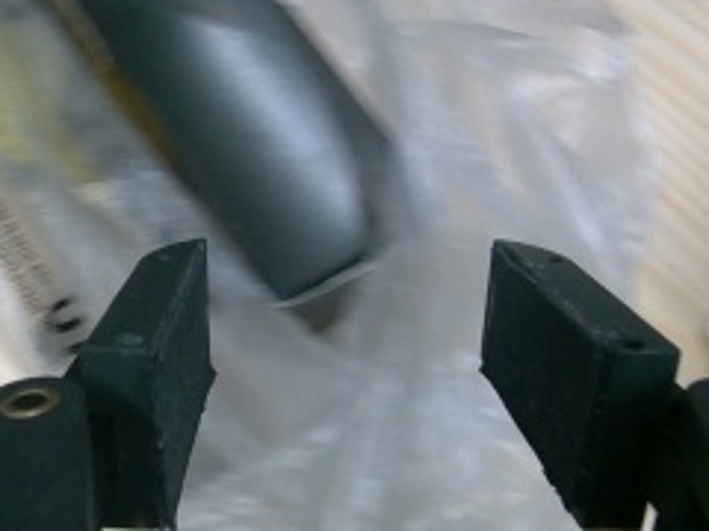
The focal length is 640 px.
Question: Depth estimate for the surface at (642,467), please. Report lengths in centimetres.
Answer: 8 cm

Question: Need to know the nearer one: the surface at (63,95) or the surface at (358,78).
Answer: The surface at (63,95)

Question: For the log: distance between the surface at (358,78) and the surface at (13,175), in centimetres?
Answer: 12 cm

